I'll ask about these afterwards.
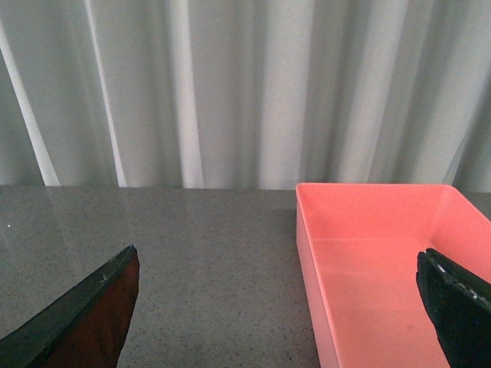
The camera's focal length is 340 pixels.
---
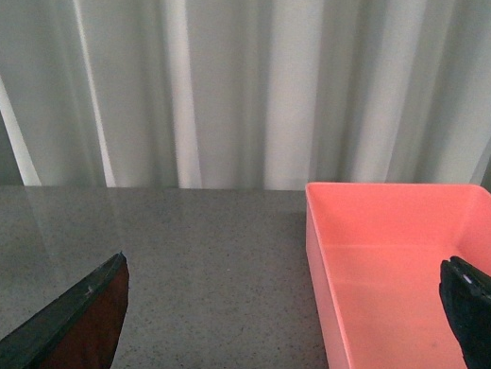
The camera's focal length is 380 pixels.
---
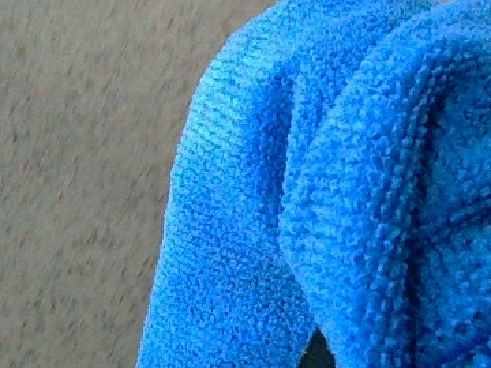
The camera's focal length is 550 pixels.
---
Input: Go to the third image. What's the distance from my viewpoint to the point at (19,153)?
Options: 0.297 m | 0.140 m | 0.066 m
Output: 0.297 m
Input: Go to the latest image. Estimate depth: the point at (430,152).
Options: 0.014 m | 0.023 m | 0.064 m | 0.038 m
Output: 0.064 m
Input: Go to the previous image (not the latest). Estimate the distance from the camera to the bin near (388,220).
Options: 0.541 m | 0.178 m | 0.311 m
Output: 0.541 m
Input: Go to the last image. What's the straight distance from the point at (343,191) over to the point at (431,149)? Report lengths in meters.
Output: 0.012 m
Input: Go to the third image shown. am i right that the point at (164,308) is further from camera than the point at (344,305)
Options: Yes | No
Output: Yes
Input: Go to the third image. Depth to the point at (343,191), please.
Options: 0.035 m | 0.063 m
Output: 0.063 m
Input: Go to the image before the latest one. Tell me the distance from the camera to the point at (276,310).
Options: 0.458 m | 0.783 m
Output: 0.458 m
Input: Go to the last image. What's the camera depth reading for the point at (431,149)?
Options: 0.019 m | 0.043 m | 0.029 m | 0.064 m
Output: 0.064 m
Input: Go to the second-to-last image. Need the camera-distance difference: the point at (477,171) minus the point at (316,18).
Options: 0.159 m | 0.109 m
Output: 0.109 m
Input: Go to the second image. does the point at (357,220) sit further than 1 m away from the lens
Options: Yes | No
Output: No
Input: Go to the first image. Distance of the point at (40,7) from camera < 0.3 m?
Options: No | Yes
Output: No
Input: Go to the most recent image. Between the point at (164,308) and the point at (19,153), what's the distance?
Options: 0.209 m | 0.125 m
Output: 0.209 m
